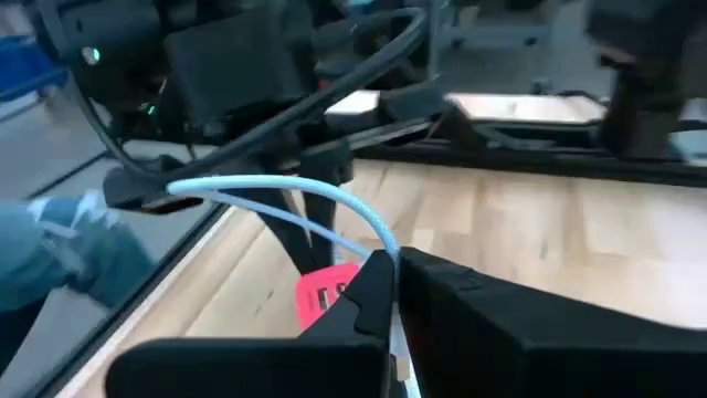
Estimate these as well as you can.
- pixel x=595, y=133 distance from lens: 339 mm
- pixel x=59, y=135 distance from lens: 2467 mm
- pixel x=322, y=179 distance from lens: 186 mm
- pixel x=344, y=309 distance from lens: 67 mm
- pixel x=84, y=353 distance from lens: 244 mm
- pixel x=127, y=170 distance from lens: 184 mm
